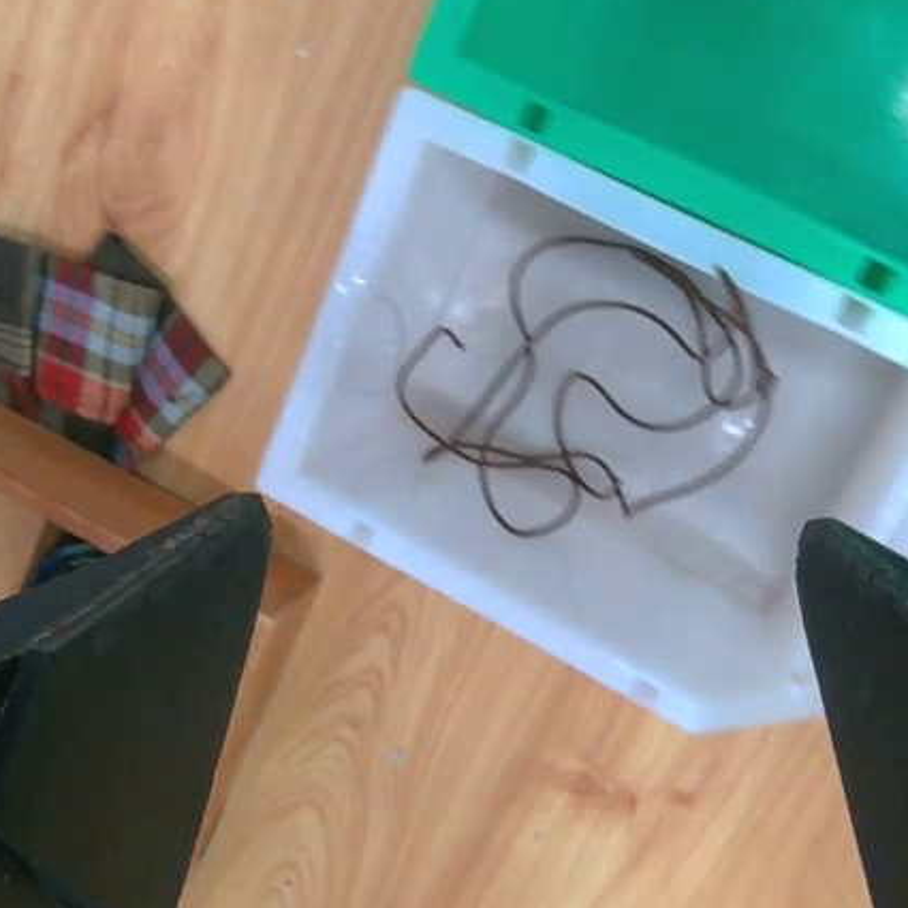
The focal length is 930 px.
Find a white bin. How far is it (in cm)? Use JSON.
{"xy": [652, 597], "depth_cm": 28.7}
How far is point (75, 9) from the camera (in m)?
0.34
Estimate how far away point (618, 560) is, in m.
0.30
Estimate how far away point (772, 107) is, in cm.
28.2
